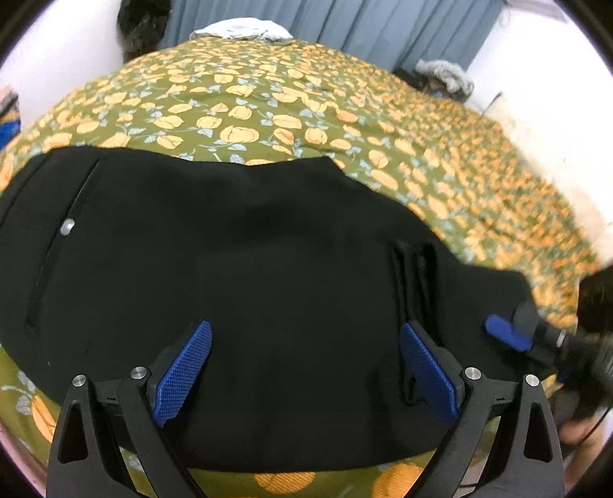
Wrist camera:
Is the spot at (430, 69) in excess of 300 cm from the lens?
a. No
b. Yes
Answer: a
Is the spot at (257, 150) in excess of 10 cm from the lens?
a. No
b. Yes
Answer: b
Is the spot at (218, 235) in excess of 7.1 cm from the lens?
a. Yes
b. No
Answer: a
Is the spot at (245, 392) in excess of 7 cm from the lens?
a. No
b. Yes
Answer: b
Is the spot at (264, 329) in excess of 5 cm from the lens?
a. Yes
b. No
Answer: a
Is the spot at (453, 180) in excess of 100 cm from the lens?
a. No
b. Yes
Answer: a
